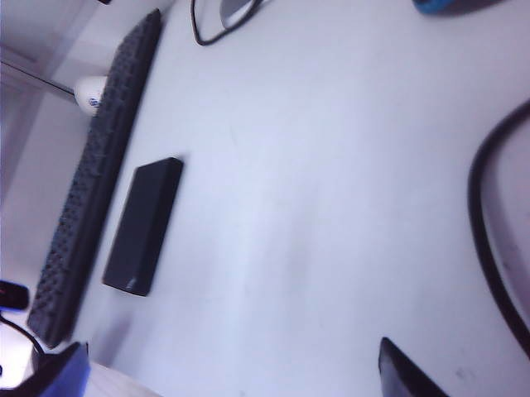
Prompt: Under 80 centimetres from my fingertips to the dark ridged keyboard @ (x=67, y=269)?
Response: yes

